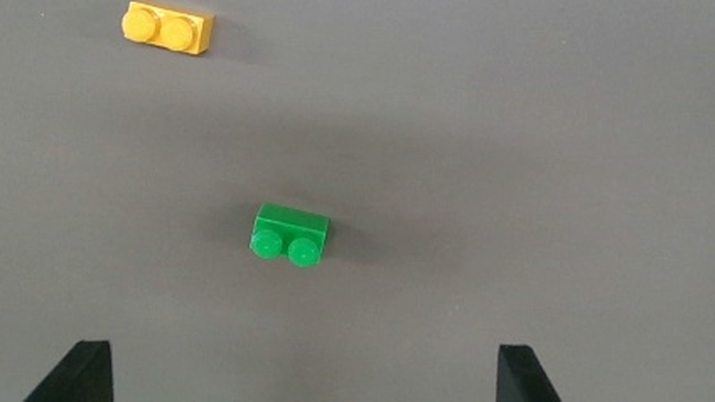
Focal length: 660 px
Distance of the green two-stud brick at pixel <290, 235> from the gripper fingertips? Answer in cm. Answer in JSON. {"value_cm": 40.5}
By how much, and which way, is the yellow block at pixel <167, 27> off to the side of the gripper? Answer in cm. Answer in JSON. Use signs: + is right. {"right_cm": -13.7}
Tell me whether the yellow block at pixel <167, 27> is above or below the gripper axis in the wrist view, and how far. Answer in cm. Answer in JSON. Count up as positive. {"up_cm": 9.8}
